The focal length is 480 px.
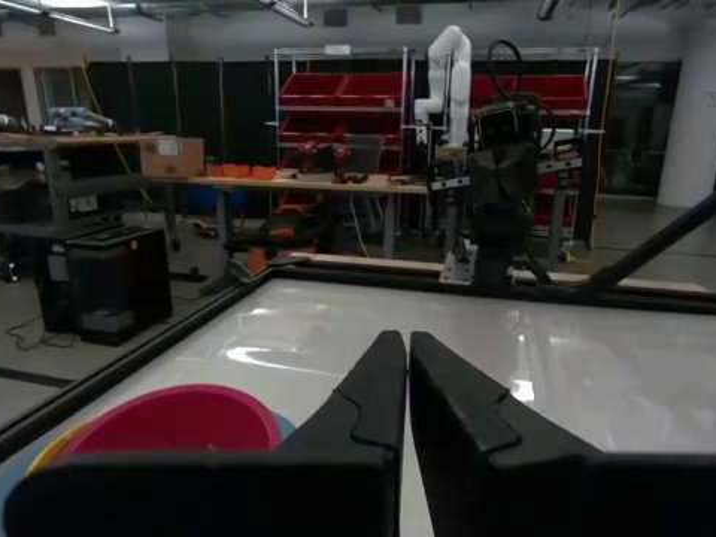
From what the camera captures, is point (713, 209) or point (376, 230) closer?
point (713, 209)

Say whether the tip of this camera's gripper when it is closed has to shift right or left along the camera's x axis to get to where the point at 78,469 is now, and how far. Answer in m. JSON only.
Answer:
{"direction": "left", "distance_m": 0.033}

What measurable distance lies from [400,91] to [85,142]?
2.228 meters

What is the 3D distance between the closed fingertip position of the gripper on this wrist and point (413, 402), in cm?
1.8

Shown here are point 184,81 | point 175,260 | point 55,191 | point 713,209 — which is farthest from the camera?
point 184,81

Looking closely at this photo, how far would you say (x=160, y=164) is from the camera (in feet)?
10.125

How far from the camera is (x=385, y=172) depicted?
3.478m

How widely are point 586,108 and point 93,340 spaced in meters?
3.482

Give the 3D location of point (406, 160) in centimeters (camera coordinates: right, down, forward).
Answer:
(35.3, -78.6, 352.1)

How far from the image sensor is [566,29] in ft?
13.761

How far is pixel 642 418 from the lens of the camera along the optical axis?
1.404 feet

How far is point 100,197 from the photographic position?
369.1 centimetres

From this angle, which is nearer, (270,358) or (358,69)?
(270,358)

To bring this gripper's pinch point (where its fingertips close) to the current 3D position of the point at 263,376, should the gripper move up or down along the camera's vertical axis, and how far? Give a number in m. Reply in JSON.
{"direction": "down", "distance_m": 0.094}

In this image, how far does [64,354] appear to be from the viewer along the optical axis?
2.401 m

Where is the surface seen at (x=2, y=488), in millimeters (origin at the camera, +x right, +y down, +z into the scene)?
(-184, 114, 251)

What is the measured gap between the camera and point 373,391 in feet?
0.246

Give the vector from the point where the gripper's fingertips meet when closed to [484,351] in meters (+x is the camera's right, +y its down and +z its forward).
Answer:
(0.136, 0.077, 0.456)

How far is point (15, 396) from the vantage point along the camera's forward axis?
2.022 meters

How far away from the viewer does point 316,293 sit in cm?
76.2

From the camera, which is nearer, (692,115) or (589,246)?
(589,246)

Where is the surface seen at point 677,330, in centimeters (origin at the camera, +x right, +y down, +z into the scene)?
(41.9, 8.1, 61.6)

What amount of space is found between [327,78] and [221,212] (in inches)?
51.27

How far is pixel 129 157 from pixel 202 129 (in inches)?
26.52

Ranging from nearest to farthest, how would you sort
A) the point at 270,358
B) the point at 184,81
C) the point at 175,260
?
1. the point at 270,358
2. the point at 175,260
3. the point at 184,81

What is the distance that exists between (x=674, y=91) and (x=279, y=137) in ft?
11.146

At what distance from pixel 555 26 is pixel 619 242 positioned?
2.129 meters
